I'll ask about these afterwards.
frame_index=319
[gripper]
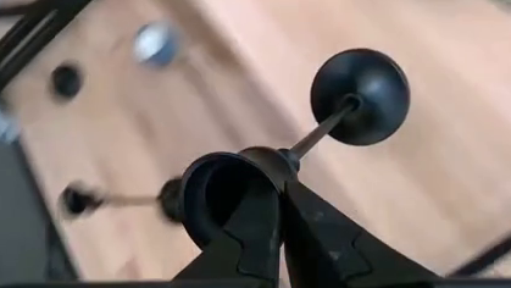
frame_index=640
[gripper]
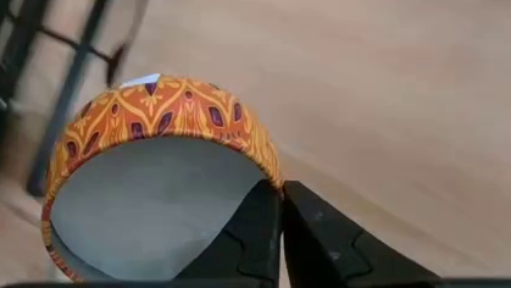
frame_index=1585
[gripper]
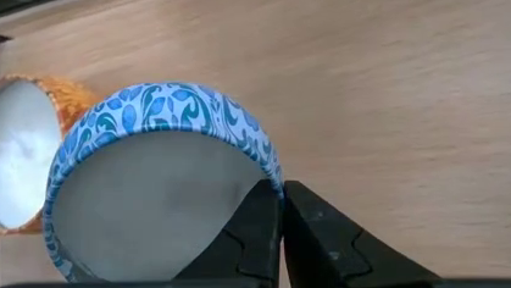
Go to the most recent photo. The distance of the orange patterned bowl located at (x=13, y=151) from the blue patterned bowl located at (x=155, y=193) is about 7 cm.
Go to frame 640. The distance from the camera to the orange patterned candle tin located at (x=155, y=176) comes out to 11 cm.
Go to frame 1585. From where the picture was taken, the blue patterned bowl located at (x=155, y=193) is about 11 cm away.
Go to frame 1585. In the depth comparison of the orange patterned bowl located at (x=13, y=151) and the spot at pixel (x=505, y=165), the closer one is the spot at pixel (x=505, y=165).
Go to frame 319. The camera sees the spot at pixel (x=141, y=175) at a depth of 60 cm.
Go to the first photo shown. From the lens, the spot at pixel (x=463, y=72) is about 32 cm away.
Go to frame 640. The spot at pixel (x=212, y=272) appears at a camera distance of 6 cm.
